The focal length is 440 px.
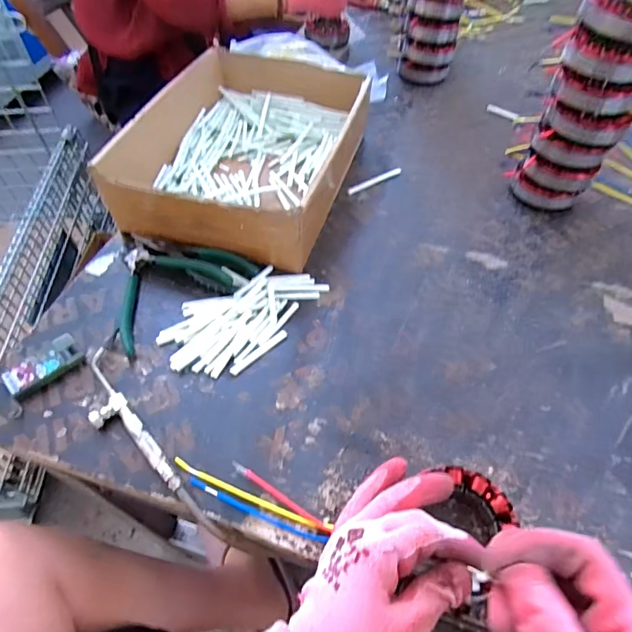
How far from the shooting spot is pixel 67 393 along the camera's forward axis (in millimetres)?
410

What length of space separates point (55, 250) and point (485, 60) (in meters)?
0.923

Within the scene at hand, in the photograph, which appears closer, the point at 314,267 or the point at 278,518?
the point at 278,518

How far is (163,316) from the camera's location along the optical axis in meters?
0.460

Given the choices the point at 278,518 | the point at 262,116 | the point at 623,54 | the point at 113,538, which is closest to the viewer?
the point at 278,518

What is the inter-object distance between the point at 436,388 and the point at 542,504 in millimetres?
123

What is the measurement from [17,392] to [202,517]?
0.677 feet

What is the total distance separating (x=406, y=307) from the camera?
47.4 cm

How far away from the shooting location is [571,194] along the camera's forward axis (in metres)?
0.551

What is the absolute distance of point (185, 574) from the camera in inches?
20.20

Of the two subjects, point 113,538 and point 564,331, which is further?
point 113,538

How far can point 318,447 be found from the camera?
1.249ft

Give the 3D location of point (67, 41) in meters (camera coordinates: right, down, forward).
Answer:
(-0.556, -0.615, 0.997)

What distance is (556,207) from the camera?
561mm

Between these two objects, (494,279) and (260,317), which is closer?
(260,317)

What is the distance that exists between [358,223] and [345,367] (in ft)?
0.681

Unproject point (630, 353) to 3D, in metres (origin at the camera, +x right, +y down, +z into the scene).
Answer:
(0.312, 0.037, 0.442)

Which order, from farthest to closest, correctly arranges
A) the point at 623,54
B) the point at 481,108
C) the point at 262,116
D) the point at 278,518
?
the point at 481,108
the point at 262,116
the point at 623,54
the point at 278,518

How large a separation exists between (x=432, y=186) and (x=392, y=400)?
0.332 m

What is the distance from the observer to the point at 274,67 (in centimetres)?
67.4

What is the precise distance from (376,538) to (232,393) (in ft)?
0.623

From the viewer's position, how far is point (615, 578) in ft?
0.677

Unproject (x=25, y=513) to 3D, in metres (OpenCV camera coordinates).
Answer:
(-0.558, 0.380, 0.855)
